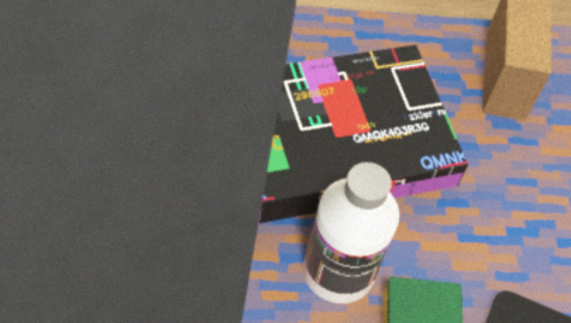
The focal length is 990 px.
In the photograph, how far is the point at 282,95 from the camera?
2.692 feet

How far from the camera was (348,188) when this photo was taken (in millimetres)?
662

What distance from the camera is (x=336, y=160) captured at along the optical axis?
2.594ft

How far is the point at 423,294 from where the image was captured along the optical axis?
738 mm

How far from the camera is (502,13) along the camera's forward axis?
0.871 metres

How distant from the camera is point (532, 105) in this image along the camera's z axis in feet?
2.810

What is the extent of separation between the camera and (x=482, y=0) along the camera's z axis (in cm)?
190.1

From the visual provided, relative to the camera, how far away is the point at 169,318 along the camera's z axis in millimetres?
544

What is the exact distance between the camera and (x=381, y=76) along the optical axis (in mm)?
843
